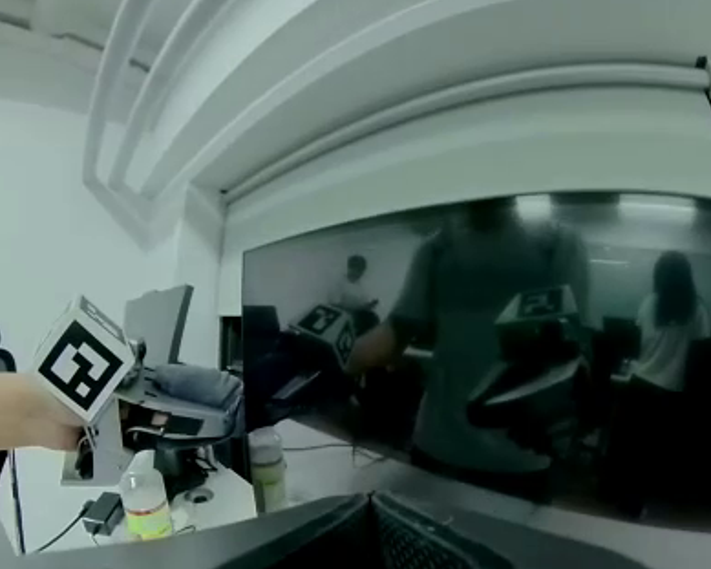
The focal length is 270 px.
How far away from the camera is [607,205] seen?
0.108 m

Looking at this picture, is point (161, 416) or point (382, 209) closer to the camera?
point (161, 416)

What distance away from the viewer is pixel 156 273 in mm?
1374

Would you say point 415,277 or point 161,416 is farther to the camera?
point 161,416

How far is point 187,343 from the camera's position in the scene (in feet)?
3.804

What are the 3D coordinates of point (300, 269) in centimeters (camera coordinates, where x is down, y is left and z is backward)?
(-1.3, 4.6, -23.7)

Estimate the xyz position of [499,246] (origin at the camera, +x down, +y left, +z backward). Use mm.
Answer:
(-24, -78, -142)

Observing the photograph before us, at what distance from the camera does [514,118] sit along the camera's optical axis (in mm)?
560

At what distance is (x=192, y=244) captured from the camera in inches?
47.98

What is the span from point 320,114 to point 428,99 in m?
0.324

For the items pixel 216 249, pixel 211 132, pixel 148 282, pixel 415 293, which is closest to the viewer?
pixel 415 293

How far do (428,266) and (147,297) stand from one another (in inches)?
25.48

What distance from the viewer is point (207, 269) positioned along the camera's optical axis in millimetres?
1258

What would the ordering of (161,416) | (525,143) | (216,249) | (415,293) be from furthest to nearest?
1. (216,249)
2. (525,143)
3. (161,416)
4. (415,293)

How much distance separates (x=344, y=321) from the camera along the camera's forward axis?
0.675 feet

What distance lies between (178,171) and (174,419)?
5.279 feet

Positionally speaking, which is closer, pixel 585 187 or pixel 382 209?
pixel 585 187

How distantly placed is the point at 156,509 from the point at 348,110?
3.291ft

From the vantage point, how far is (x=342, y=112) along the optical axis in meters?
0.806

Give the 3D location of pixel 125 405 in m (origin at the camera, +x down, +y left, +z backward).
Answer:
(0.087, 0.193, -0.178)

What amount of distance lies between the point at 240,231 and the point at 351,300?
3.816 ft

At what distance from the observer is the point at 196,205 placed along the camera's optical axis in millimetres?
1241

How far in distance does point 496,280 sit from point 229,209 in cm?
142.4
